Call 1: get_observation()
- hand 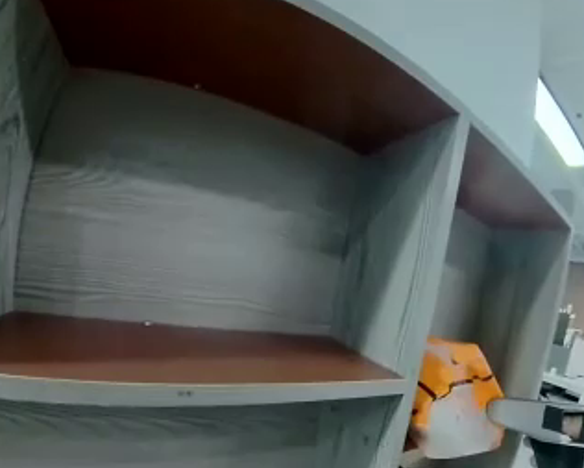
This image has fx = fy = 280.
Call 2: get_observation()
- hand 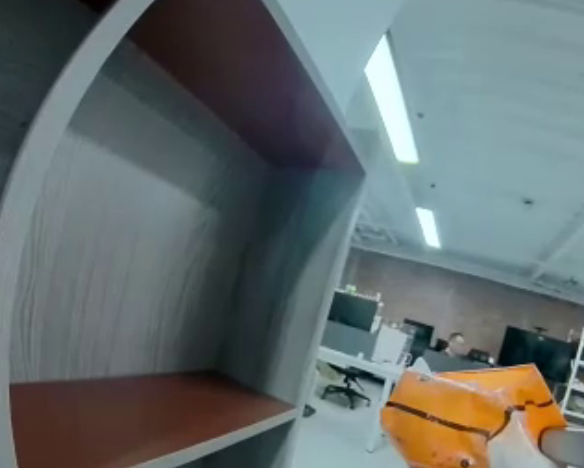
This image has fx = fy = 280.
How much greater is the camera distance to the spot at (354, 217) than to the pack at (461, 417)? The spot at (354, 217) is 22.1 cm farther back.
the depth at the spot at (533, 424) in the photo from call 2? The spot at (533, 424) in the photo from call 2 sits about 10.0 cm away.
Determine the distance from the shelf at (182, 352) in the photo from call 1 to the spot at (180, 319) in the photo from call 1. Roughly 7.4 cm.
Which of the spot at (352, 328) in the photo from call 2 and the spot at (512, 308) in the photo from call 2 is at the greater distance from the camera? Probably the spot at (512, 308) in the photo from call 2.
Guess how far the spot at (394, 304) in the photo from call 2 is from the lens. 474.6 cm, roughly.
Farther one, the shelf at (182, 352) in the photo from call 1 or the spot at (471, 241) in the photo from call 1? The spot at (471, 241) in the photo from call 1 sits farther back.
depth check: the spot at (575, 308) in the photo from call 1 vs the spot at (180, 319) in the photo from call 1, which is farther The spot at (575, 308) in the photo from call 1 is more distant.
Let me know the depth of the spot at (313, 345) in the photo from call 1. Roughly 23.9 cm.
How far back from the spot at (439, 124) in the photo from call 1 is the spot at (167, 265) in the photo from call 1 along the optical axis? I'd say 4.2 cm.
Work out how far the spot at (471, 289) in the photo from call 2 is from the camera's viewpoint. It's 406.3 cm away.
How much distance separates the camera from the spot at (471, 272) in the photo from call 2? It's roughly 411.4 cm from the lens.
